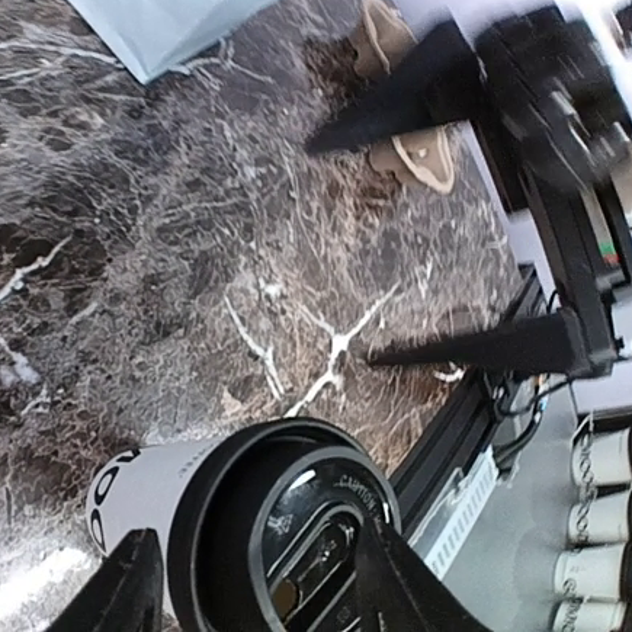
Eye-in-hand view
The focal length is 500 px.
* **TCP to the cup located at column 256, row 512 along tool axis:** 1 in
